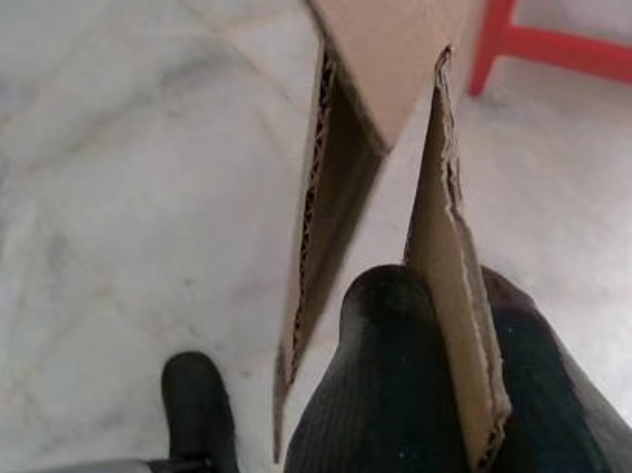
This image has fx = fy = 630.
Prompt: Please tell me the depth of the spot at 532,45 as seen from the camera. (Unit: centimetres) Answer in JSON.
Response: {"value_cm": 57.3}

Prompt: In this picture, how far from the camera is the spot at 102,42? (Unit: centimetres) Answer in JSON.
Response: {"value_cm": 82.2}

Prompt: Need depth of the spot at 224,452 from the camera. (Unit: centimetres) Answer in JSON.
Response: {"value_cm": 67.5}

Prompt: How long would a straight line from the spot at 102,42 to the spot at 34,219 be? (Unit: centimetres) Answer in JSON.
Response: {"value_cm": 24.5}

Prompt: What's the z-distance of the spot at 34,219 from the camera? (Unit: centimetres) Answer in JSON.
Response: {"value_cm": 80.7}

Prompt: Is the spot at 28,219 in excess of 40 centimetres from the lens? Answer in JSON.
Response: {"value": true}

